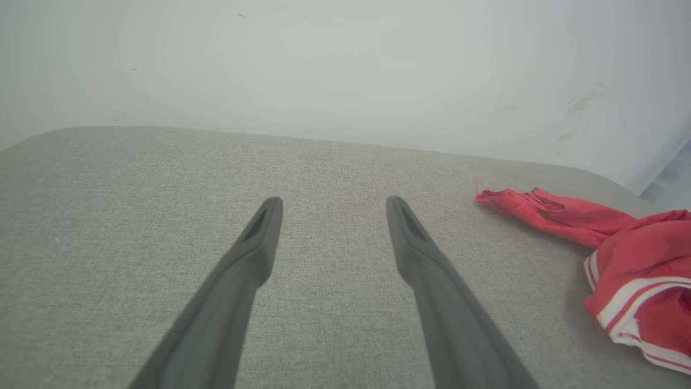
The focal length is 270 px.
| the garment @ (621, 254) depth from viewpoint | 8 inches |
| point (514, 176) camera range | 17 inches |
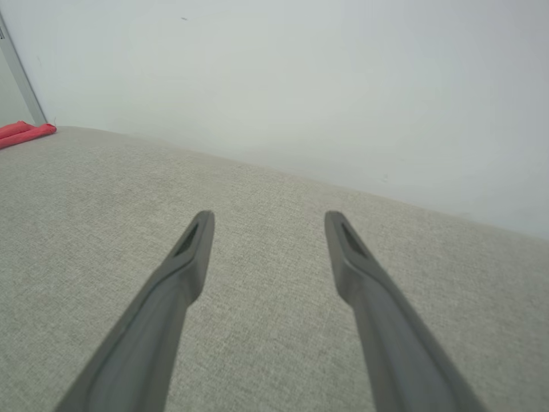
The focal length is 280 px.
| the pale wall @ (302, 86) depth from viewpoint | 18 inches |
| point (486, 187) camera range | 16 inches |
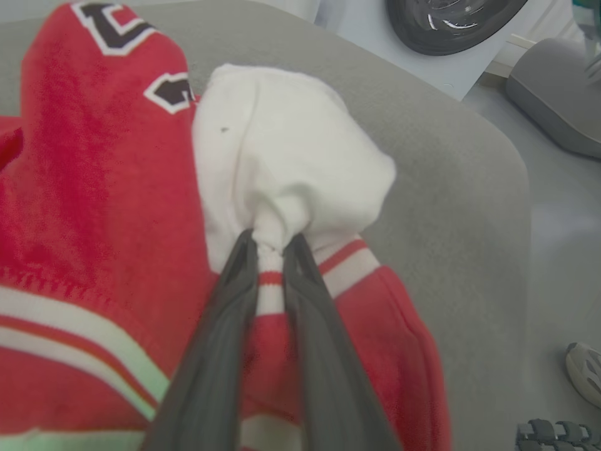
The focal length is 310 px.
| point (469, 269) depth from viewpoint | 9 inches |
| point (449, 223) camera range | 9 inches |
